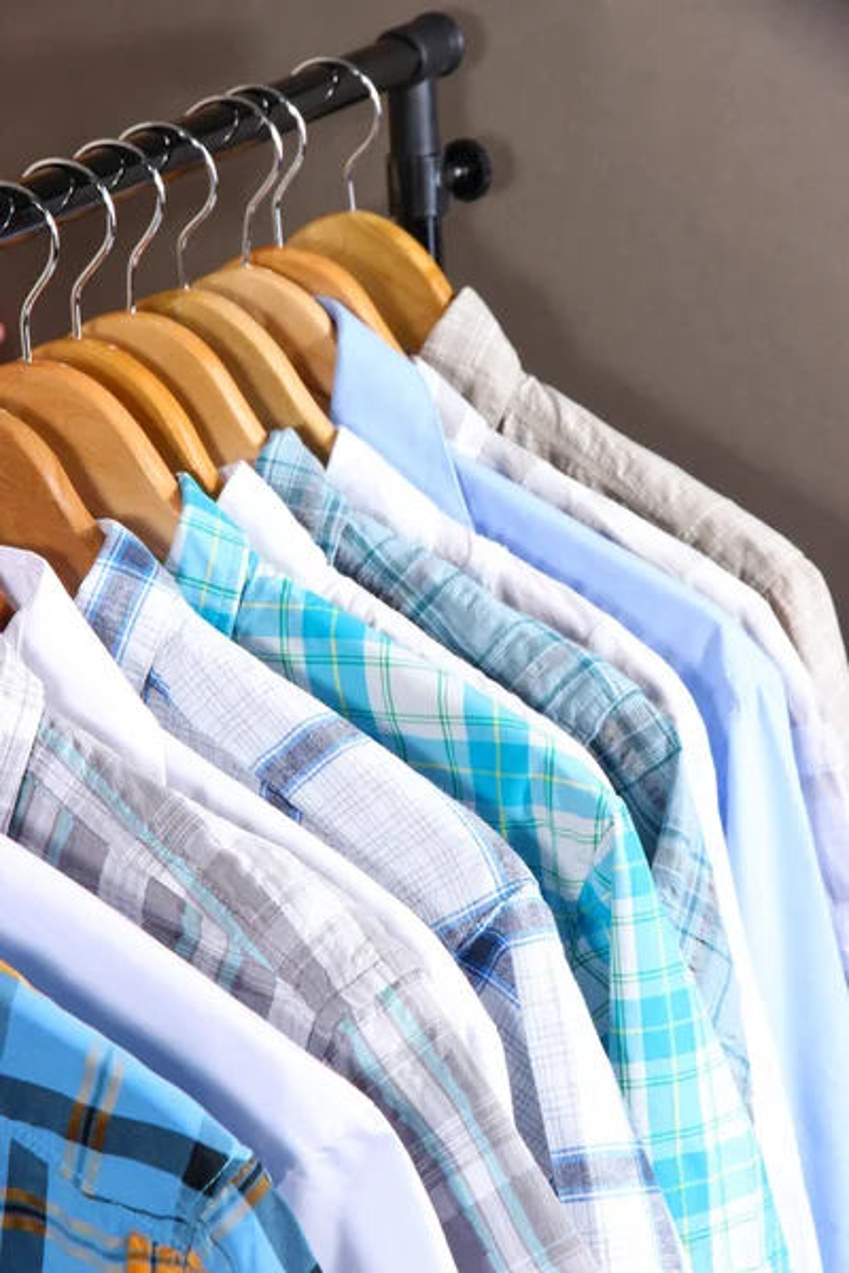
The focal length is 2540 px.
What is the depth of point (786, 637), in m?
1.403
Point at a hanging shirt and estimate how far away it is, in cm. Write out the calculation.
Pixel: (550, 692)
Edges: (289, 431), (748, 1080)
Size in pixels = √((748 − 289)² + (1080 − 431)²) = 795 px
True size ≈ 40.2 cm
Depth = focal length × true size ÷ size in pixels = 2540 × 40.2 ÷ 795 = 128.4 cm
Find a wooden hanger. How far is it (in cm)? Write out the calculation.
Pixel: (243, 332)
Edges: (187, 115), (319, 455)
Size in pixels = √((319 − 187)² + (455 − 115)²) = 365 px
True size ≈ 20.1 cm
Depth = focal length × true size ÷ size in pixels = 2540 × 20.1 ÷ 365 = 139.9 cm
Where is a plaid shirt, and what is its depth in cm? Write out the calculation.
Pixel: (550, 847)
Edges: (187, 478), (780, 1267)
Size in pixels = √((780 − 187)² + (1267 − 478)²) = 987 px
True size ≈ 47.1 cm
Depth = focal length × true size ÷ size in pixels = 2540 × 47.1 ÷ 987 = 121.2 cm
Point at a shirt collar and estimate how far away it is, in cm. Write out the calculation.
Pixel: (391, 410)
Edges: (323, 302), (465, 525)
Size in pixels = √((465 − 323)² + (525 − 302)²) = 264 px
True size ≈ 14.8 cm
Depth = focal length × true size ÷ size in pixels = 2540 × 14.8 ÷ 264 = 142.4 cm
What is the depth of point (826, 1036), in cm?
132.7
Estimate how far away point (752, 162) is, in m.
1.700
